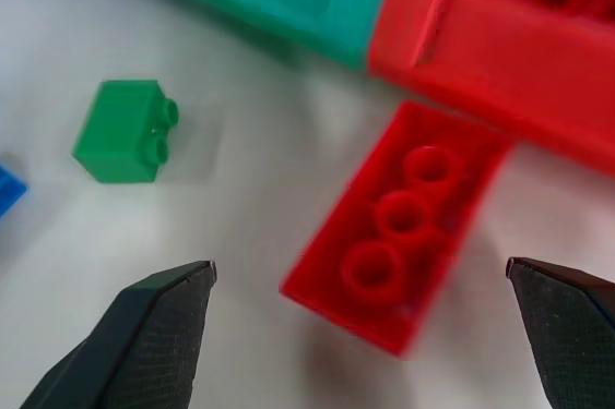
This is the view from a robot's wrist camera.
In a horizontally flipped copy of this photo, is the small blue brick at (x=16, y=190) to the left or right of the small green block at (x=121, y=146)?
Options: left | right
right
Which direction, left or right as seen by the camera, moves the small blue brick at (x=16, y=190) horizontally farther from the small green block at (x=121, y=146)?
Options: left | right
left
